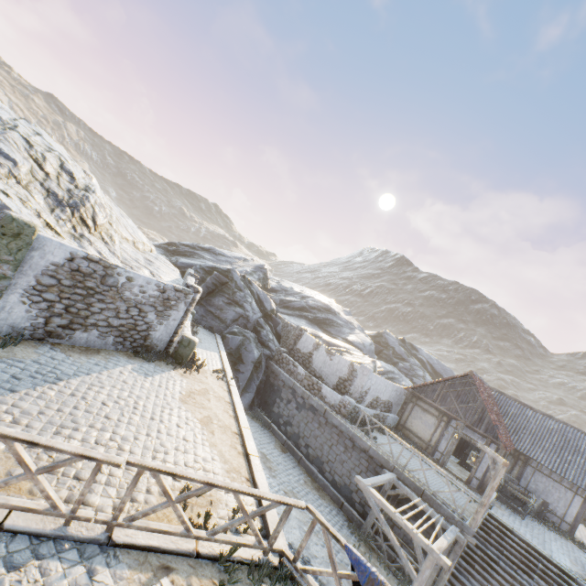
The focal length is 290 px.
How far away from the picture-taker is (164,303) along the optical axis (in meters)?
11.4

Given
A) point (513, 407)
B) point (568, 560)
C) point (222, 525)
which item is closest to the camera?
point (222, 525)

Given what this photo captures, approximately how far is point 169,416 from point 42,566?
465 centimetres

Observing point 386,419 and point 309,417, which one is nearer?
point 309,417

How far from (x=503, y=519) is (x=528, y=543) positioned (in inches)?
45.8

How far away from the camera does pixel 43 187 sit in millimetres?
13523

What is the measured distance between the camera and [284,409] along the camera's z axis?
18.9m

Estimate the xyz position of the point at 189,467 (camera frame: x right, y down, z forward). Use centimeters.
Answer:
(-246, 413, 694)

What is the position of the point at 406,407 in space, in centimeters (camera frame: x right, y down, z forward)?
(785, 792, 2019)

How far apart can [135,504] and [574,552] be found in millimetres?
22346

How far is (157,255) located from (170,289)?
43.2ft

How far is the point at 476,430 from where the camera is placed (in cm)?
1720

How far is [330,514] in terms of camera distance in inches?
538

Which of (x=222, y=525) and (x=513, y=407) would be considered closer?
(x=222, y=525)

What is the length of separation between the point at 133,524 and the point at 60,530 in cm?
96

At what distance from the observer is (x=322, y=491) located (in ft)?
49.6

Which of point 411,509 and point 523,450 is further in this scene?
point 523,450

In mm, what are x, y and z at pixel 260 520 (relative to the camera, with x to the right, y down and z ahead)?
(-721, 5048, 6500)

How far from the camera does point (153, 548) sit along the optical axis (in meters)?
4.74

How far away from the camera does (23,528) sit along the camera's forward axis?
410 centimetres

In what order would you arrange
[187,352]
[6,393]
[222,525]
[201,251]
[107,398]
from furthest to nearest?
[201,251], [187,352], [107,398], [6,393], [222,525]

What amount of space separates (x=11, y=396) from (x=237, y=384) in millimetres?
13850

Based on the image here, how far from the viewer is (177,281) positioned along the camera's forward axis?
18578 mm
